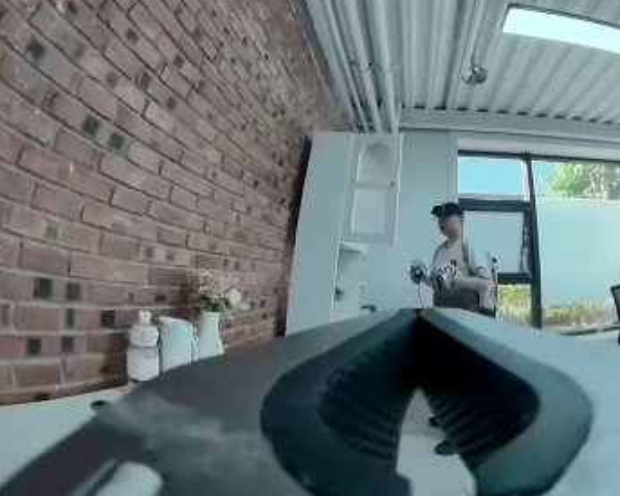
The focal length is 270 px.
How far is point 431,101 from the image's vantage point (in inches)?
92.41

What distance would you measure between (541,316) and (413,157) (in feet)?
7.332

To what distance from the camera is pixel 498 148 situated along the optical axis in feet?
7.880

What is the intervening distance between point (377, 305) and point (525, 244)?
1739 mm

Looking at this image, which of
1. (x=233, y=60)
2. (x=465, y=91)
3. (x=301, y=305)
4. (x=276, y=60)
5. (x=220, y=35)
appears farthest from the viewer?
(x=465, y=91)

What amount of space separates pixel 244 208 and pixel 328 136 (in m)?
0.702

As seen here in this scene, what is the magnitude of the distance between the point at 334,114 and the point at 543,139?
2.416 m

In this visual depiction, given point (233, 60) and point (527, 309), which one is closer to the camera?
point (233, 60)

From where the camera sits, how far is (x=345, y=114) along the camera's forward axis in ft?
7.531

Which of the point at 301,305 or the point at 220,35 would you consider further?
the point at 301,305

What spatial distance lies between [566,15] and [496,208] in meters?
2.124

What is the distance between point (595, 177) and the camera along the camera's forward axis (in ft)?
6.553

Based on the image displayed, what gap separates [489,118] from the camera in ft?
7.294

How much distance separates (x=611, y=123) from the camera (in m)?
1.622

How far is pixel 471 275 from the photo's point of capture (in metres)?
1.466

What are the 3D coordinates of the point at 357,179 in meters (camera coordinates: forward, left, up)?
(1.458, -0.252, 0.372)

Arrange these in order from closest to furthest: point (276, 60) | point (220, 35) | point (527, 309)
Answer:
1. point (220, 35)
2. point (276, 60)
3. point (527, 309)

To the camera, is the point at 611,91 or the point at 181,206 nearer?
the point at 181,206

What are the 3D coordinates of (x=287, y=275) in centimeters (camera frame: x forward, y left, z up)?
(162.6, 12.7, -15.2)

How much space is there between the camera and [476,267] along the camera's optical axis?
4.754 ft

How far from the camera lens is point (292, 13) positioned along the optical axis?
1.127 m

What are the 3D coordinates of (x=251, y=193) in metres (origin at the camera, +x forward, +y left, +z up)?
(1.204, 0.257, 0.223)

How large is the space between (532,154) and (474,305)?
2282mm
